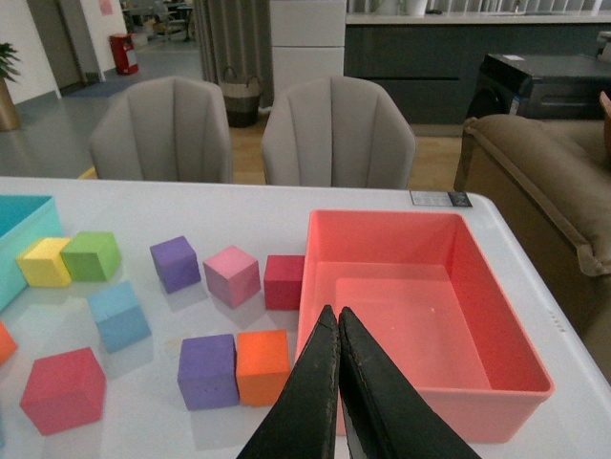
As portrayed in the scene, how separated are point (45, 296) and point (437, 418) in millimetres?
692

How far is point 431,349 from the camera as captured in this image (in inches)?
19.83

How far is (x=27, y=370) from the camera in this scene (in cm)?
48.3

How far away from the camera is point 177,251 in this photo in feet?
1.944

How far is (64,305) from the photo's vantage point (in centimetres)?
58.1

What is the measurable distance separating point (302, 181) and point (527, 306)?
0.824m

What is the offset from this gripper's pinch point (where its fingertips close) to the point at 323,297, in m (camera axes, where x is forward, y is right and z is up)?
(0.486, 0.019, -0.076)

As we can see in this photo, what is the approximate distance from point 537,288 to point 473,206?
267 millimetres

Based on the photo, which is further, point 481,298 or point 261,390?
point 481,298

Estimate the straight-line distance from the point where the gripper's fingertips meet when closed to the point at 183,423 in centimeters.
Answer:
40.4

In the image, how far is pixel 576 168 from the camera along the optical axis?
107.8cm

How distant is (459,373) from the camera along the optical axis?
18.59 inches

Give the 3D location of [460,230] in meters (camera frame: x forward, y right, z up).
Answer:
(0.587, 0.240, 0.004)

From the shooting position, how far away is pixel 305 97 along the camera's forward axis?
1.179 m

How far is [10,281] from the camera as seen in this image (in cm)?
58.0

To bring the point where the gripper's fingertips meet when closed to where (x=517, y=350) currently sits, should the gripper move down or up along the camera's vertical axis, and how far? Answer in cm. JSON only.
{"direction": "down", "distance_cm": 10.2}

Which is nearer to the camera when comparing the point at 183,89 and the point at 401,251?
the point at 401,251

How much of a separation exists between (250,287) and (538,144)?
1.135 meters

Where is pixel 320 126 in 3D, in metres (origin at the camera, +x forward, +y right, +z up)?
(1.208, 0.046, 0.340)

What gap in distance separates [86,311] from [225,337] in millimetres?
269

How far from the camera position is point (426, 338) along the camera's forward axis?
521 mm

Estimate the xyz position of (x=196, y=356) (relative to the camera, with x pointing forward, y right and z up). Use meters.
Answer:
(0.425, -0.123, -0.137)

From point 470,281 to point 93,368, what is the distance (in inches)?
19.65

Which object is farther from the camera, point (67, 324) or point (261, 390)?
point (67, 324)

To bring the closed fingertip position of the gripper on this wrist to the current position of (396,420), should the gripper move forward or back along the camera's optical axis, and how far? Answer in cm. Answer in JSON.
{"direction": "back", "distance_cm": 3.7}

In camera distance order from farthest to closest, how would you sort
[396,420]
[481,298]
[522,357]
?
[481,298] → [522,357] → [396,420]

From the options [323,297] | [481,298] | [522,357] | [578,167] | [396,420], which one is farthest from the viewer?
[578,167]
